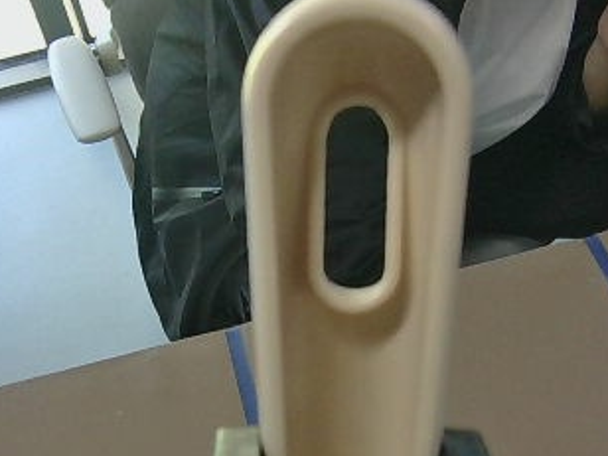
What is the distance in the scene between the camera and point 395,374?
0.480 ft

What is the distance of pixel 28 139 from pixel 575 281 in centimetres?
172.4

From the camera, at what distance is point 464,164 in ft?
0.41

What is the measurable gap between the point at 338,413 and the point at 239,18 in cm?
71.6

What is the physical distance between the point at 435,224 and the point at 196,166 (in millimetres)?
902

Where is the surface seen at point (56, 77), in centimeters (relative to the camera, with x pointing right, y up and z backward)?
(-30.3, 18.3, -111.9)

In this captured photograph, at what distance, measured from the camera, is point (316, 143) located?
13.9 cm

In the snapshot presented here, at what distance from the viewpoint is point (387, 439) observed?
0.488 feet

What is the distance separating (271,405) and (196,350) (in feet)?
1.43

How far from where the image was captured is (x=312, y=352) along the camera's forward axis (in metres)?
0.15

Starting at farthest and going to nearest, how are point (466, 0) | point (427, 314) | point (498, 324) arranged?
point (466, 0)
point (498, 324)
point (427, 314)

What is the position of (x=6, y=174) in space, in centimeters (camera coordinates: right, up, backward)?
(-65.6, 11.7, -200.8)

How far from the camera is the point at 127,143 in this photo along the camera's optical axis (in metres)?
1.19

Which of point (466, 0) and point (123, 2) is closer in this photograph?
point (466, 0)

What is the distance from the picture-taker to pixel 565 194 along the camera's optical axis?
3.342 feet

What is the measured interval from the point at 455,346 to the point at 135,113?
79.3cm

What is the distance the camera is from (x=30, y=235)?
1.86 meters

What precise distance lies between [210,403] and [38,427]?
105 mm

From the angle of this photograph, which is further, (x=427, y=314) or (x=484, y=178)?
(x=484, y=178)

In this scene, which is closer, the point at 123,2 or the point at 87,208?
the point at 123,2

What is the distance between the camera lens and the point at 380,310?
0.480ft

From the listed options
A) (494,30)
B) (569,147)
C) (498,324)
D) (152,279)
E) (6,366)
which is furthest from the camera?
(6,366)

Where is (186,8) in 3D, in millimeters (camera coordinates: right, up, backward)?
(-128, 237, -1001)
